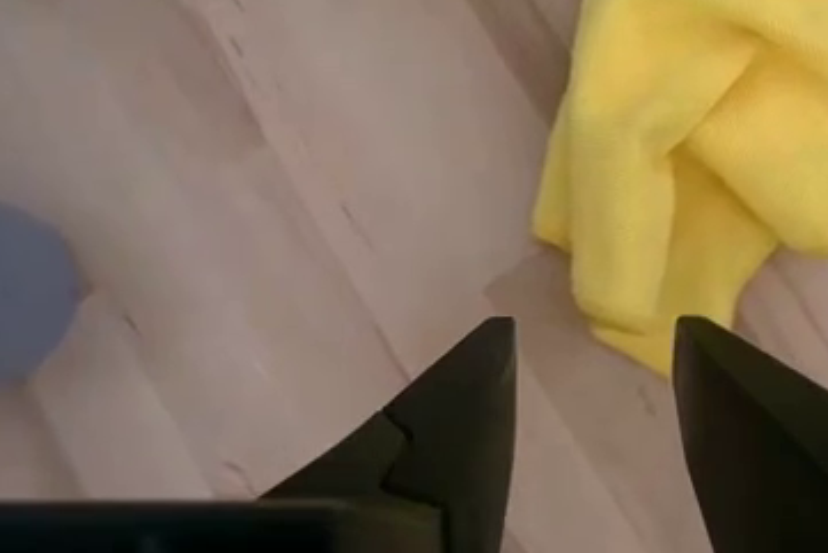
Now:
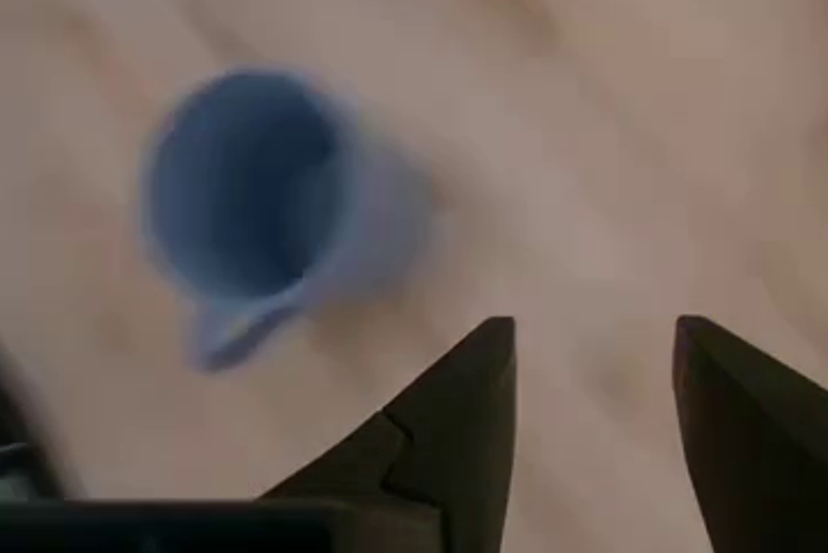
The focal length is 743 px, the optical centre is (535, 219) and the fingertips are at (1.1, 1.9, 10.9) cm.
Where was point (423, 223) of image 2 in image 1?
[64, 308]
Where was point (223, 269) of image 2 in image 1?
out of view
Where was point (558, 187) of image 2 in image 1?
[228, 295]
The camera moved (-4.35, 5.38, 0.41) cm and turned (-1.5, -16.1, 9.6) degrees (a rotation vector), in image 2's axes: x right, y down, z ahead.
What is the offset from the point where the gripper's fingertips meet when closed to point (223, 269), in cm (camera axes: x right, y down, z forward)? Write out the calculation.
In image 1: out of view, so can't triangulate
Estimated depth ≈ 28.4 cm
Right of the camera = (x - centre x) * depth / focal length = (223 - 535) * 28.4 / 743 = -11.9 cm
Down from the camera = (y - centre y) * depth / focal length = (269 - 219) * 28.4 / 743 = 1.9 cm
Offset = (right, down, depth) - fingertips = (-11.9, 1.9, 28.4) - (1.1, 1.9, 10.9) = (-13.0, 0.0, 17.5) cm
If I closed now, would that point be between the fingertips? no
